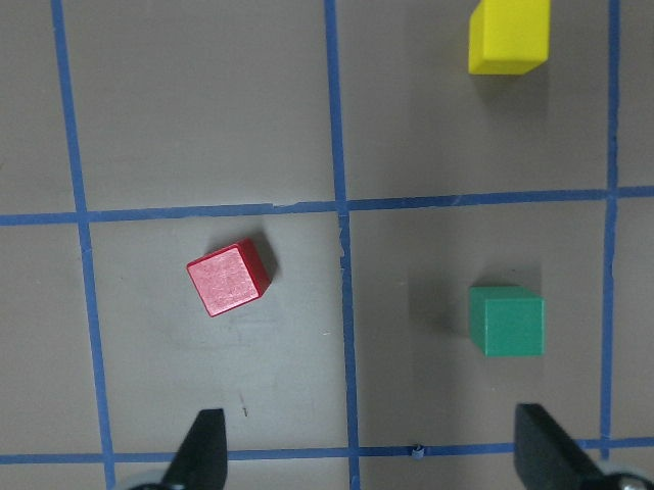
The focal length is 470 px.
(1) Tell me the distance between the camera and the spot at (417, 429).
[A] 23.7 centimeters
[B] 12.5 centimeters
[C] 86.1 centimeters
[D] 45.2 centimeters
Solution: [D]
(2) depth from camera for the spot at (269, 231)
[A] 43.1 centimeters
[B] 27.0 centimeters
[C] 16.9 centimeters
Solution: [A]
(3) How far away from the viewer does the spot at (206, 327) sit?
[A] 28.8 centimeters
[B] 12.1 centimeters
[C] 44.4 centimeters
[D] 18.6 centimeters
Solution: [C]
